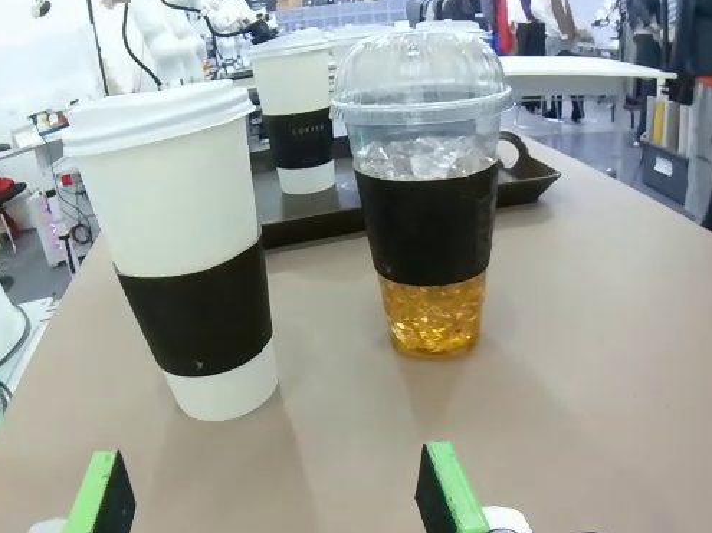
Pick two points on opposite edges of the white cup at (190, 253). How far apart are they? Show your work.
True size ≈ 7.1 cm
Edges: (112, 264), (261, 245)
Size in the image = √((261 - 112)² + (264 - 245)²) = 150 px
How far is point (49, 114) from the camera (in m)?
1.911
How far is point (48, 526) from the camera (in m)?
0.089
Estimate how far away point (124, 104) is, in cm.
18.6
